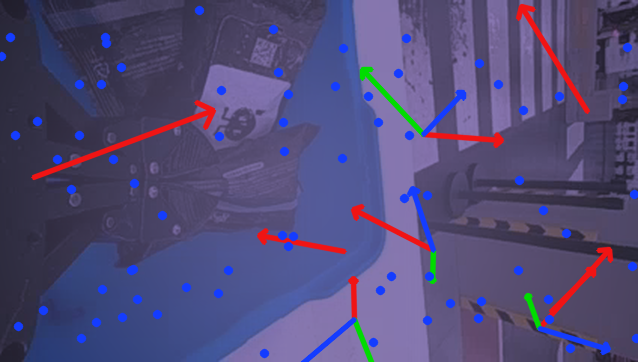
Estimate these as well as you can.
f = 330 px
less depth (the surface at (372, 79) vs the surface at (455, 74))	The surface at (372, 79)
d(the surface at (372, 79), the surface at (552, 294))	7.5ft
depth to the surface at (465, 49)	7.7ft
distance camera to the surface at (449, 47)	7.1ft
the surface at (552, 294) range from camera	6.5ft
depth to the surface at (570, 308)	6.4ft
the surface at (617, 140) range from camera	27.1ft
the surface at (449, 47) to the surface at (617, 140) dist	29.8ft
